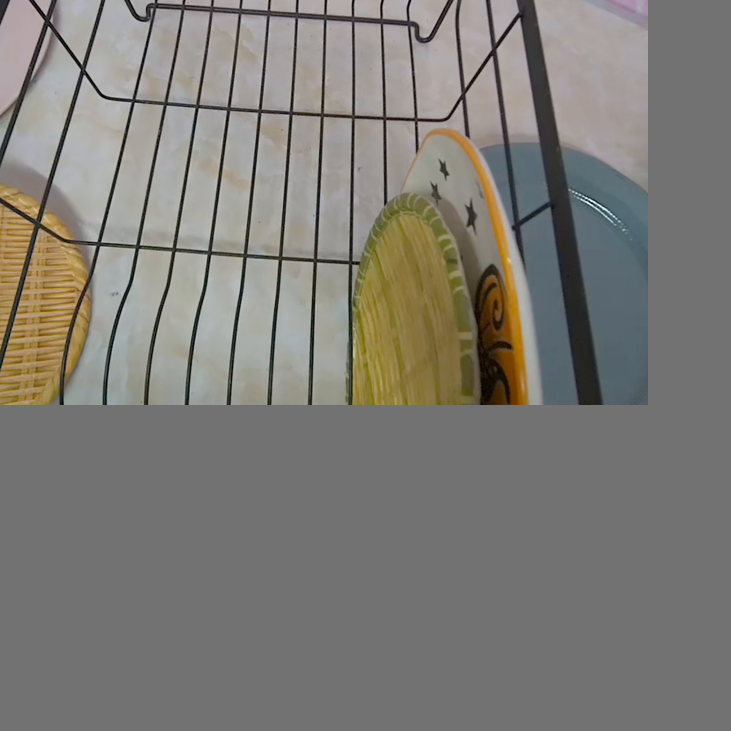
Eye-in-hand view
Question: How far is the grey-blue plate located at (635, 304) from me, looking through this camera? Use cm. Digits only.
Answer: 37.0

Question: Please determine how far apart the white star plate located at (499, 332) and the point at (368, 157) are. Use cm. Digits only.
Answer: 26.1

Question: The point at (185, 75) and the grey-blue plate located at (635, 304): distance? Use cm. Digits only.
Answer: 40.4

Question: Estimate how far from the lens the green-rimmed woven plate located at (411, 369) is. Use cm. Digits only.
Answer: 21.6

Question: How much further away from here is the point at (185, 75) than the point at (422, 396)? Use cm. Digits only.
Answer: 21.8

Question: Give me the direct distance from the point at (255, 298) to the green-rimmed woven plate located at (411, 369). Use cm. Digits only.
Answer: 16.8

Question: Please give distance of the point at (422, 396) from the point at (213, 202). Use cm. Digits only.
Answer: 23.3

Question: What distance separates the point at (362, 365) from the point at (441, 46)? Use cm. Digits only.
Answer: 30.2

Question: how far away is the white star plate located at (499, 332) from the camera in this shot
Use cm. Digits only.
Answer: 15.6

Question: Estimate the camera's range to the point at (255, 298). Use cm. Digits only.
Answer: 35.8

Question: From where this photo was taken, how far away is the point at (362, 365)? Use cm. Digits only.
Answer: 28.1

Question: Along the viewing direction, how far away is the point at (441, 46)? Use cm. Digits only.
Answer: 45.6

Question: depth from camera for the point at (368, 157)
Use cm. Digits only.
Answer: 40.6

